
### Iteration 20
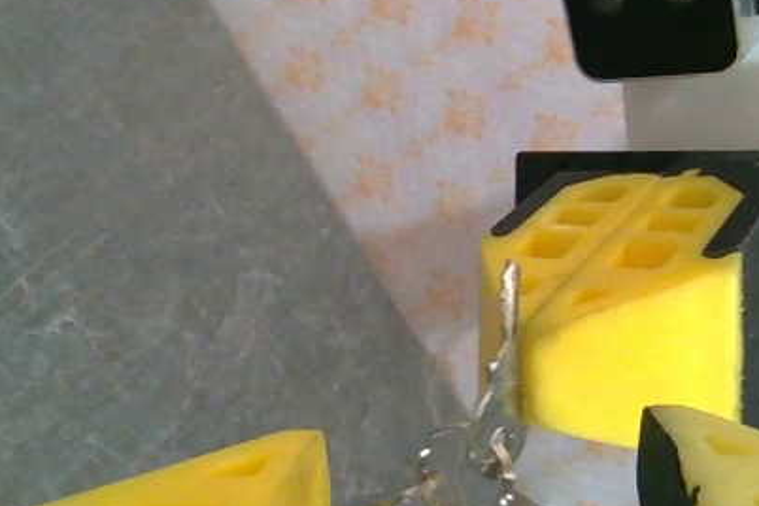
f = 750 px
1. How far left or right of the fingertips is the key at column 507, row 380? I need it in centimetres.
Right: 0.4 centimetres.

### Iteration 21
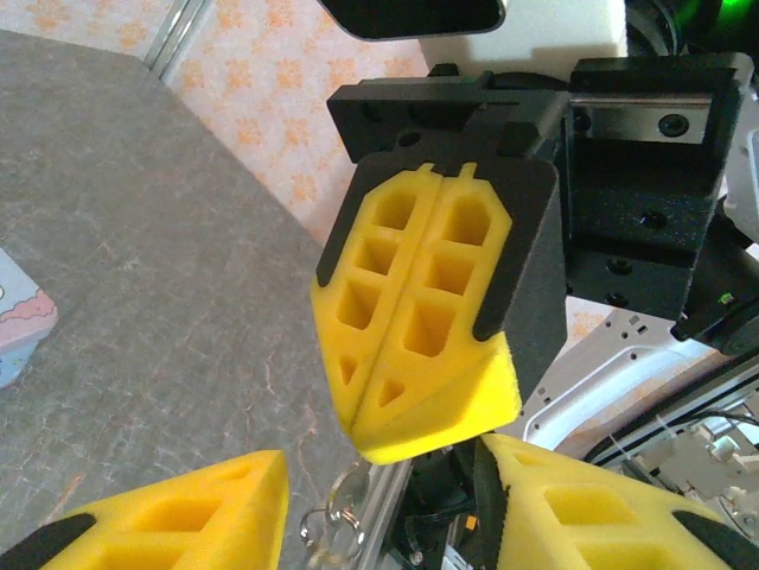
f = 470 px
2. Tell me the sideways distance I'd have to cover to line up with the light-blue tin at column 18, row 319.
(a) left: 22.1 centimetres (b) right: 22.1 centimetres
a

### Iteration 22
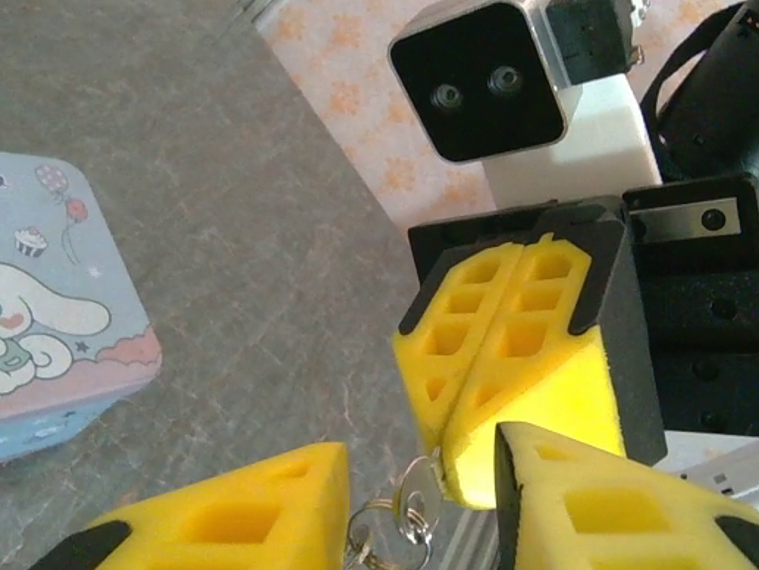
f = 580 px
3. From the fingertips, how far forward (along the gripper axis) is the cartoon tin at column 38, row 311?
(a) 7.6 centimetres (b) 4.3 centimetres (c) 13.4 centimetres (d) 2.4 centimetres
c
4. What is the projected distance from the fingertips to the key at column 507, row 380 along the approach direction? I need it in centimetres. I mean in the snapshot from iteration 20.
1.6 centimetres.
